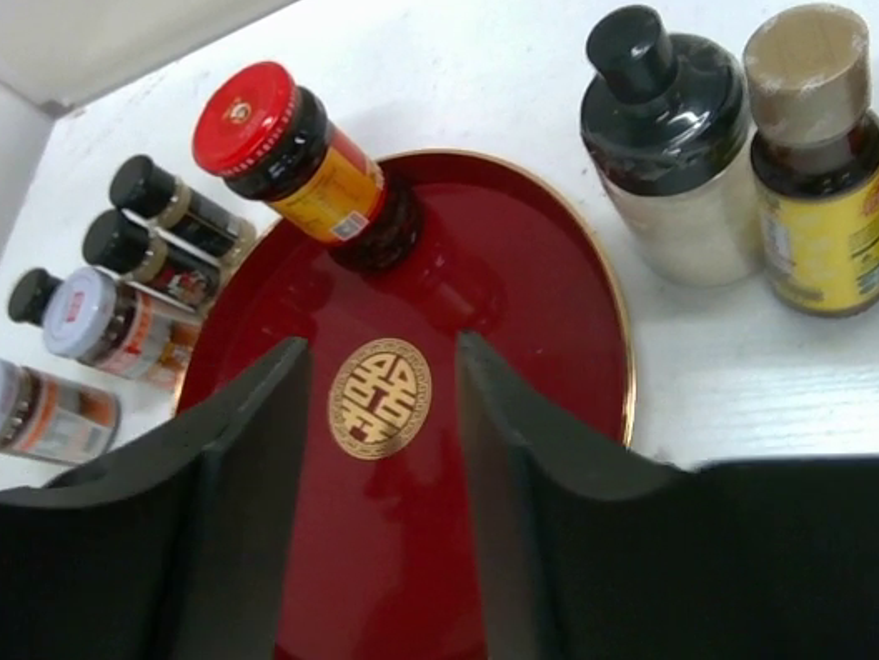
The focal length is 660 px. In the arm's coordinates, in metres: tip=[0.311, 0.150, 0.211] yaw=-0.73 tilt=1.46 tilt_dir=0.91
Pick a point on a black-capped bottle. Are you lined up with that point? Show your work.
Black-capped bottle: at (665, 110)
Where the gripper would land if lowered vertically: (628, 503)
Gap right in the picture ≈ 0.067 m
Gap up in the picture ≈ 0.099 m
Picture right, in the arm's axes = (cos(yaw), sin(yaw)) = (cos(-0.73), sin(-0.73)) = (0.745, -0.667)
Picture up, in the arm's axes = (-sin(yaw), cos(yaw)) = (0.667, 0.745)
Move = gap right × picture right + gap up × picture up = 0.067 × (0.745, -0.667) + 0.099 × (0.667, 0.745) = (0.116, 0.029) m
Goal = tip + move = (0.311, 0.150) + (0.116, 0.029) = (0.427, 0.179) m
Distance to move = √(0.116² + 0.029²) = 0.120 m
Lined up (within 0.02 m)? 0.120 ≥ 0.02, so no
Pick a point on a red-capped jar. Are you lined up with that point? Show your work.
Red-capped jar: at (265, 135)
Where the gripper would land if lowered vertically: (628, 503)
Gap right in the picture ≈ -0.100 m
Gap up in the picture ≈ 0.157 m
Picture right, in the arm's axes = (cos(yaw), sin(yaw)) = (cos(-0.73), sin(-0.73)) = (0.745, -0.667)
Picture up, in the arm's axes = (-sin(yaw), cos(yaw)) = (0.667, 0.745)
Move = gap right × picture right + gap up × picture up = -0.100 × (0.745, -0.667) + 0.157 × (0.667, 0.745) = (0.030, 0.184) m
Goal = tip + move = (0.311, 0.150) + (0.030, 0.184) = (0.341, 0.334) m
Distance to move = √(0.030² + 0.184²) = 0.186 m
Lined up (within 0.02 m)? 0.186 ≥ 0.02, so no
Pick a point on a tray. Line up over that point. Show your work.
Tray: at (506, 264)
Where the gripper would land if lowered vertically: (628, 503)
Gap right in the picture ≈ -0.040 m
Gap up in the picture ≈ 0.133 m
Picture right, in the arm's axes = (cos(yaw), sin(yaw)) = (cos(-0.73), sin(-0.73)) = (0.745, -0.667)
Picture up, in the arm's axes = (-sin(yaw), cos(yaw)) = (0.667, 0.745)
Move = gap right × picture right + gap up × picture up = -0.040 × (0.745, -0.667) + 0.133 × (0.667, 0.745) = (0.059, 0.126) m
Goal = tip + move = (0.311, 0.150) + (0.059, 0.126) = (0.370, 0.276) m
Distance to move = √(0.059² + 0.126²) = 0.139 m
Already lined up (within 0.02 m)? 0.139 ≥ 0.02, so no
